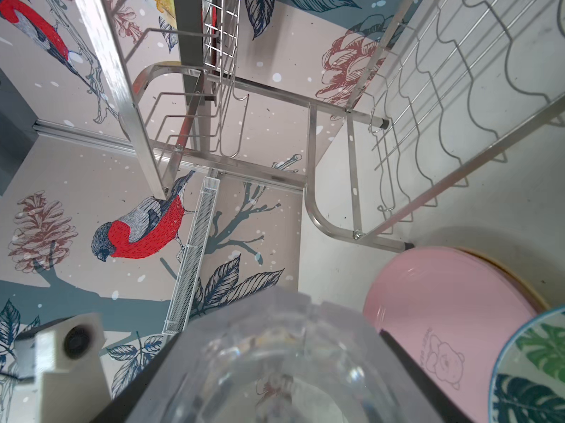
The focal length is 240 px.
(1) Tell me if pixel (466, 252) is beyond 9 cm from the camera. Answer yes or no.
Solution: yes
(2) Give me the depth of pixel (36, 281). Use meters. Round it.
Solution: 0.67 m or so.
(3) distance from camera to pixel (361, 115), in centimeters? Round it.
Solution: It's 42 cm away.
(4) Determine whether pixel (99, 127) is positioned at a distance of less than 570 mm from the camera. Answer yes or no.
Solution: no
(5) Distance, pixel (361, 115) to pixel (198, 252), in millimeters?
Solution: That's roughly 602 mm.
